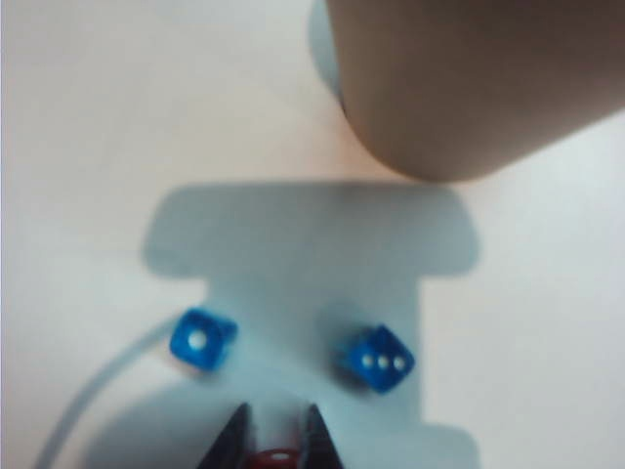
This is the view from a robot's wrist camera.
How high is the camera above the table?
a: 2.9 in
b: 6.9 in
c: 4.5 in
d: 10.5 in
c
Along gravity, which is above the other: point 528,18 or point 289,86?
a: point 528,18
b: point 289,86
a
